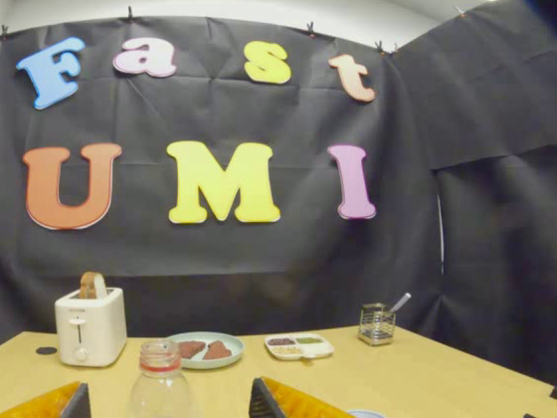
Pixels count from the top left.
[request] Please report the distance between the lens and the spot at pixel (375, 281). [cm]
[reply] 111.0cm
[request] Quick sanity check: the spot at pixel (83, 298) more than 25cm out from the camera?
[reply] Yes
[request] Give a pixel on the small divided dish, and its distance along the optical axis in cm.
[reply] (299, 347), 70.5cm
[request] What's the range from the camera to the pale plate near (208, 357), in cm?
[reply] 61.1cm
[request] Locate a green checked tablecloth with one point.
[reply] No green checked tablecloth in this image
